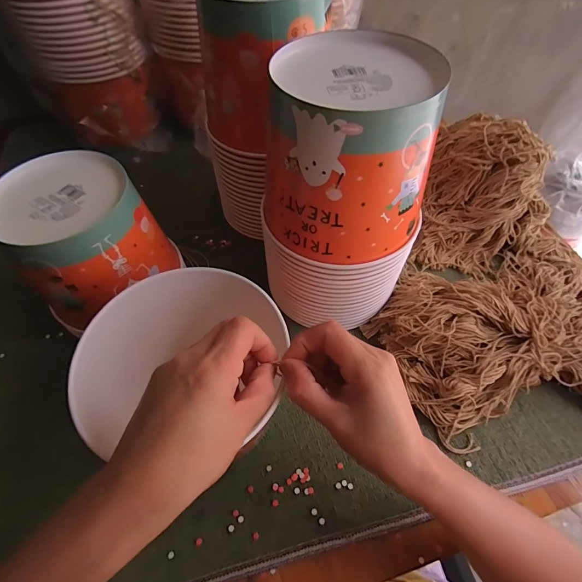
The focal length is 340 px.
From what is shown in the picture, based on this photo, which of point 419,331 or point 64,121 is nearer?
point 419,331

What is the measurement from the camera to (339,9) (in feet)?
1.62

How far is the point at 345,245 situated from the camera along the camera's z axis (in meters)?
0.30

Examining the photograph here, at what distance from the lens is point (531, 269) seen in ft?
1.47

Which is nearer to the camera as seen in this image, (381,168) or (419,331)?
(381,168)

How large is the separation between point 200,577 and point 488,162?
1.900 ft

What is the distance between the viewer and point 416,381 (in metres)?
0.37

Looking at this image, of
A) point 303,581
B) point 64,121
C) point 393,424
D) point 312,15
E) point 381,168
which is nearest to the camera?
point 393,424

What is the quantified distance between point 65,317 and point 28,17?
1.255 ft

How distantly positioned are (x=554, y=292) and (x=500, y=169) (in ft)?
0.58

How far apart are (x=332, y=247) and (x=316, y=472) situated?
8.74 inches

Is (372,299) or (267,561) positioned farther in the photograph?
(372,299)

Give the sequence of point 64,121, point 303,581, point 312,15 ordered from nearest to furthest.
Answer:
point 303,581, point 312,15, point 64,121

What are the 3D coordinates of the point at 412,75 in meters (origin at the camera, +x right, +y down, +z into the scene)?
(0.092, -0.162, 0.260)

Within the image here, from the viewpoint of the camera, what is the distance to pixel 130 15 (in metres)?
0.48

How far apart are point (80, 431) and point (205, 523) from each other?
0.526 feet

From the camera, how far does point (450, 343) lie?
375 millimetres

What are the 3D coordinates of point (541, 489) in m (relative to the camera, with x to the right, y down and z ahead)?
(0.247, 0.195, 0.328)

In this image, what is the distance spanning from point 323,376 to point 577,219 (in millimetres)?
1167

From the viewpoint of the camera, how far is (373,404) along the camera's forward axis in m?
0.21

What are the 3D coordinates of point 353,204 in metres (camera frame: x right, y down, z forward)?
(0.049, -0.067, 0.267)

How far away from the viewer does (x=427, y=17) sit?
760 mm

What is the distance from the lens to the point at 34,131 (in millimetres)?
665
